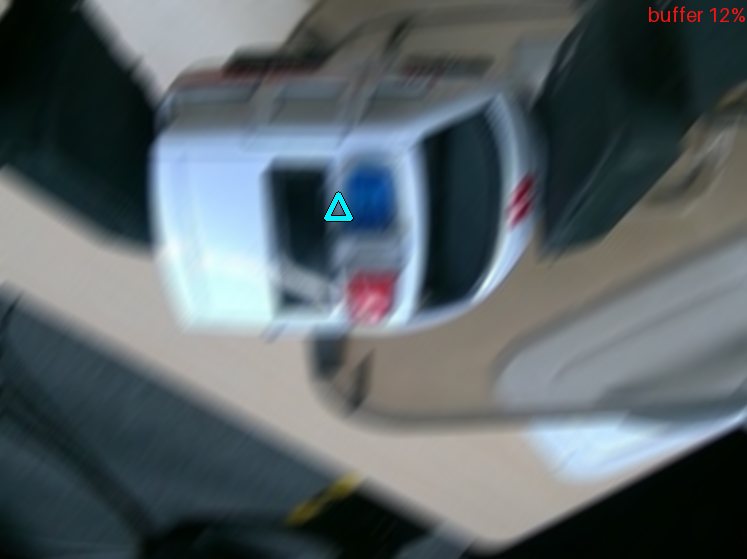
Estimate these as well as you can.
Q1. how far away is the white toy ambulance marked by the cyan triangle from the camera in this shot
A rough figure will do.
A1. 76 mm

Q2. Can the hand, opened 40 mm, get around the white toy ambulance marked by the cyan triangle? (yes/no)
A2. No

